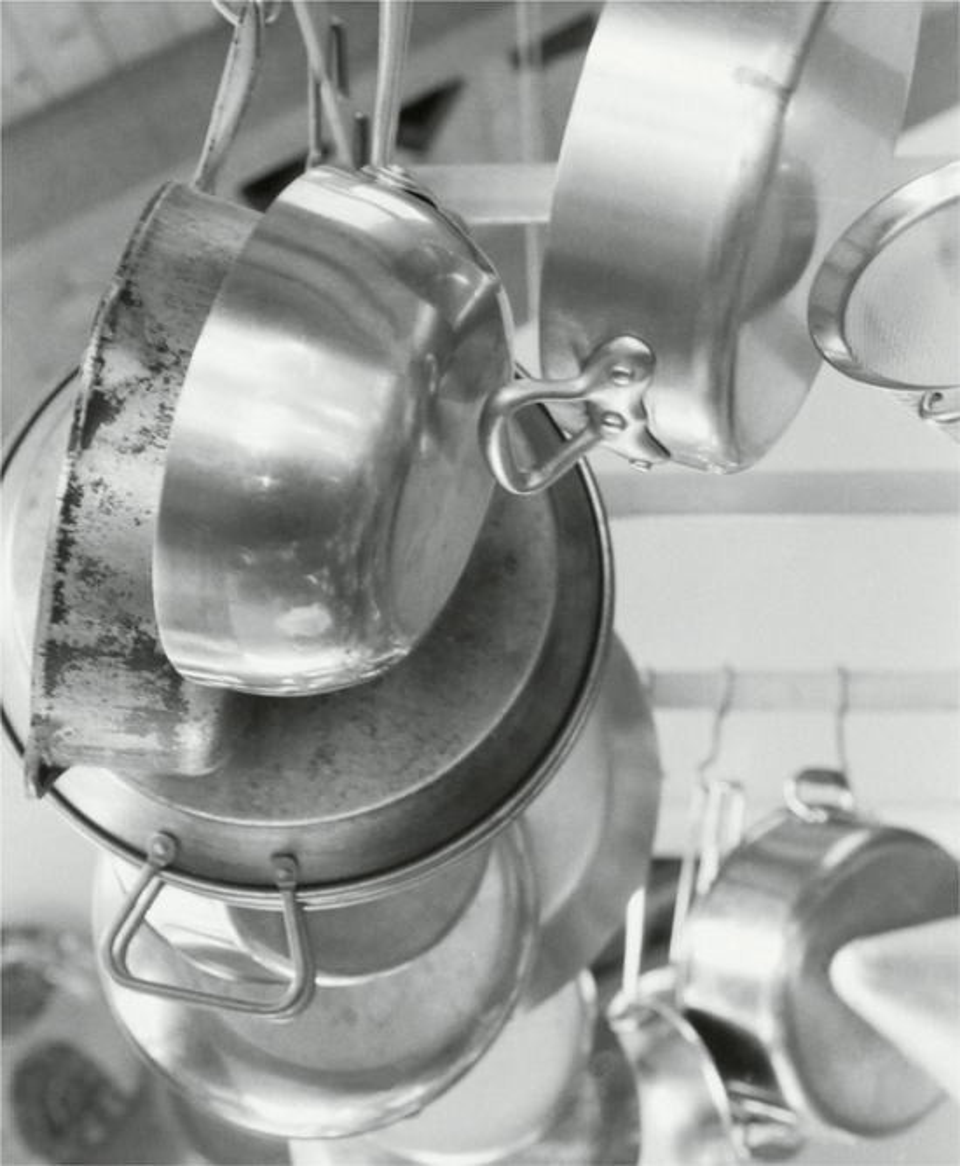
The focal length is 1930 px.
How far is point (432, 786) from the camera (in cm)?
97.6
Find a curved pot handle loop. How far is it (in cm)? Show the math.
Pixel: (192, 995)
Endpoints: (119, 915), (313, 969)
Size in the image = sqrt((313 - 119)^2 + (969 - 915)^2) = 201 px
True size: about 10.0 cm
Distance = focal length * true size / size in the image = 1930 * 10.0 / 201 = 96.0 cm
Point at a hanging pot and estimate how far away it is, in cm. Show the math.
Pixel: (339, 1006)
Endpoints: (130, 1030), (528, 971)
Size in the image = sqrt((528 - 130)^2 + (1030 - 971)^2) = 402 px
True size: about 25.2 cm
Distance = focal length * true size / size in the image = 1930 * 25.2 / 402 = 121.0 cm
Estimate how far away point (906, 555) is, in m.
1.762
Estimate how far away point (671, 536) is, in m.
1.755
